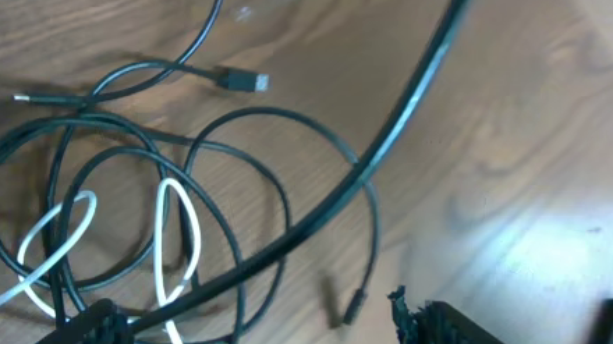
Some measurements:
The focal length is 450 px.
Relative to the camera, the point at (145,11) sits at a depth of 12 inches.
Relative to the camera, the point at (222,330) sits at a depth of 11 inches.
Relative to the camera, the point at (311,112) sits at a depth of 14 inches.
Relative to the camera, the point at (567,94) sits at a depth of 23 inches.
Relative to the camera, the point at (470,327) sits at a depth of 3 inches.
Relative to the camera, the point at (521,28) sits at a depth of 23 inches.
